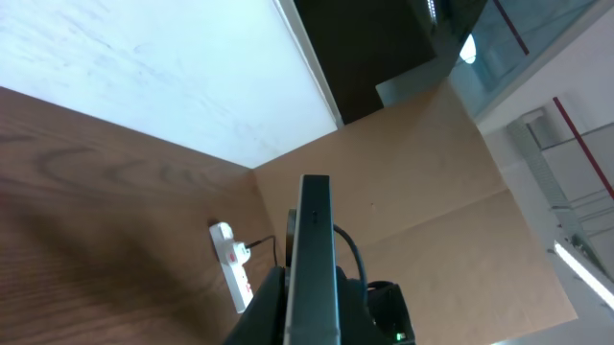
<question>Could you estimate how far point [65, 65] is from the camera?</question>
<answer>Roughly 40.5cm from the viewpoint.</answer>
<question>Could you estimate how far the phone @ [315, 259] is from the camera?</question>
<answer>Roughly 8.1cm from the viewpoint.</answer>
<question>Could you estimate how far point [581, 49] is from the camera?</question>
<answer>Roughly 158.4cm from the viewpoint.</answer>
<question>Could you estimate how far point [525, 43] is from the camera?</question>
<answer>Roughly 252.1cm from the viewpoint.</answer>
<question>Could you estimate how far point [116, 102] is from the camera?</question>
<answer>Roughly 51.5cm from the viewpoint.</answer>
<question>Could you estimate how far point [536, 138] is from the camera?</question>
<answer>Roughly 270.4cm from the viewpoint.</answer>
